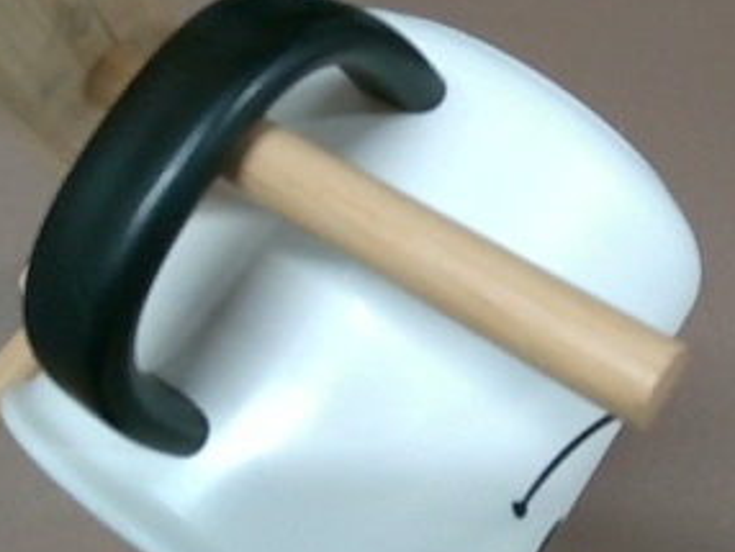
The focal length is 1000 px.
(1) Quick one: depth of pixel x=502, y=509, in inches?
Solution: Estimated at 5.7 inches.
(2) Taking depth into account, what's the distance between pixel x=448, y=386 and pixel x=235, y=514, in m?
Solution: About 0.034 metres apart.
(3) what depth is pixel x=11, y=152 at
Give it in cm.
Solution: 45.1 centimetres or so.
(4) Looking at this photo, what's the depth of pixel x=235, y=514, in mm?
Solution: The depth is 134 millimetres.
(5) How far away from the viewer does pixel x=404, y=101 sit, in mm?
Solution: It's 137 millimetres away.
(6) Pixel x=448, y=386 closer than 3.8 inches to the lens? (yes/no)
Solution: No.
